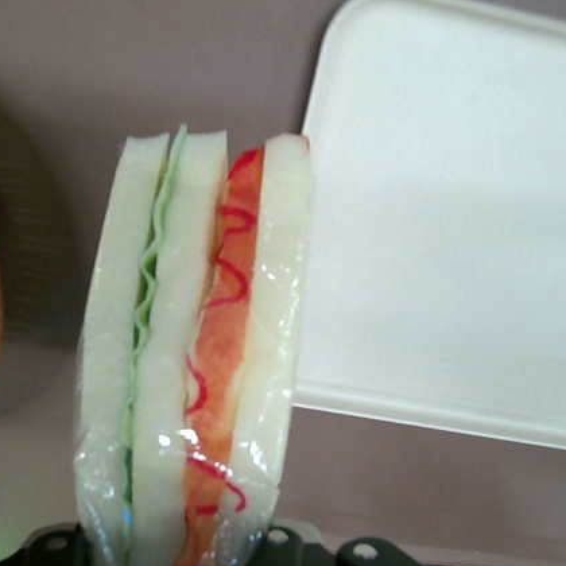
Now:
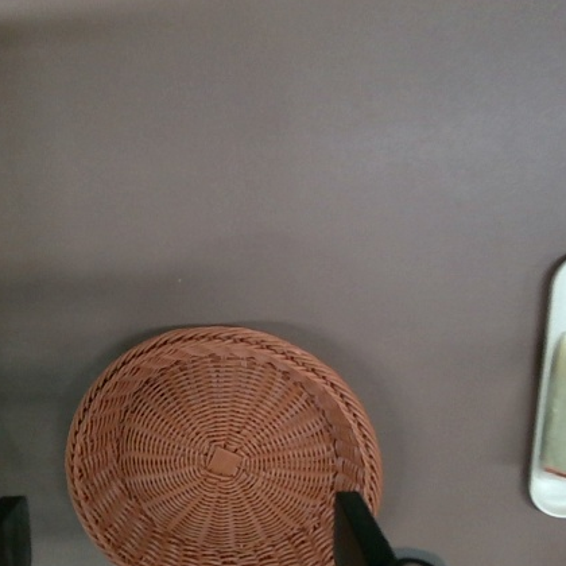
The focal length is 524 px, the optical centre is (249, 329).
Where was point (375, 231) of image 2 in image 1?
out of view
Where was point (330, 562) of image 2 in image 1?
out of view
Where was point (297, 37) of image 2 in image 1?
out of view
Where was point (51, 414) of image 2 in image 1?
out of view
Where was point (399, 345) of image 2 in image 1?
[74, 102]
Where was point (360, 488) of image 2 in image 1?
out of view
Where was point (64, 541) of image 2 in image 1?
out of view
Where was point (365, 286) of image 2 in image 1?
out of view
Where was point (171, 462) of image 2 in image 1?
out of view
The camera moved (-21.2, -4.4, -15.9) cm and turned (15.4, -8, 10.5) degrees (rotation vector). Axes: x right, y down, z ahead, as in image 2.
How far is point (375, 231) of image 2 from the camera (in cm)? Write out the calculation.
In image 1: out of view, so can't triangulate
Depth ≈ 46.6 cm
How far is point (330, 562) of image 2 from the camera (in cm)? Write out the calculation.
In image 1: out of view, so can't triangulate
Depth ≈ 49.6 cm
